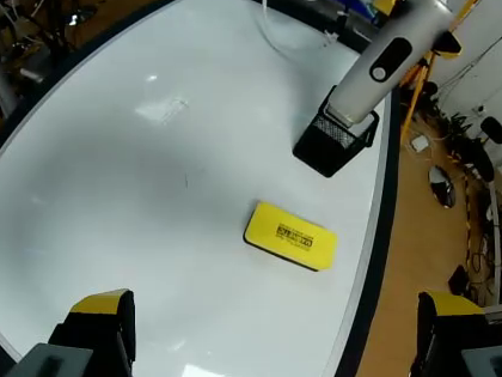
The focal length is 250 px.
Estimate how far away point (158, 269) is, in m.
0.25
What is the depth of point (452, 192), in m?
1.67
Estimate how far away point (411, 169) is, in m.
1.69
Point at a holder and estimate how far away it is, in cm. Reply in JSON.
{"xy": [336, 139], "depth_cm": 32.3}
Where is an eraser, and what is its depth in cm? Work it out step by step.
Location: (291, 236)
Opposite edges: (250, 219), (334, 257)
Span in the image = sqrt((334 - 250)^2 + (257 - 219)^2) = 92 px
True span ≈ 11.1 cm
Depth = focal length * true span / span in the image = 250 * 11.1 / 92 = 30.2 cm
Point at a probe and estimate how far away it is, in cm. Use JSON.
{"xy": [396, 50], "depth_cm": 19.0}
